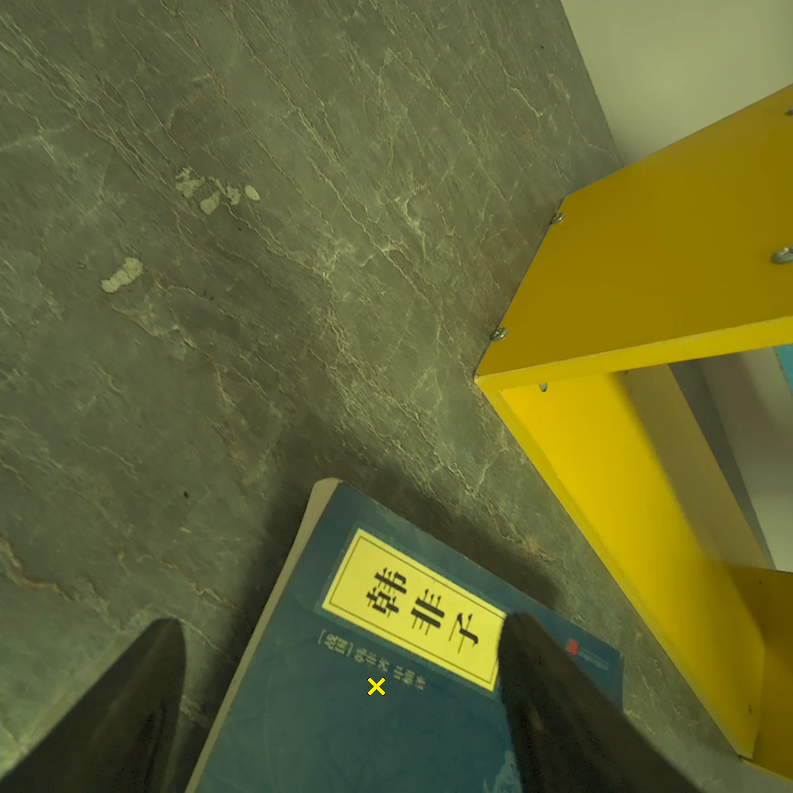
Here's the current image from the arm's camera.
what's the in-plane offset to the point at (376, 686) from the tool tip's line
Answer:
right 1.8 cm / down 8.2 cm
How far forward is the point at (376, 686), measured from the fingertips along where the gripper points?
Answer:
4.3 cm
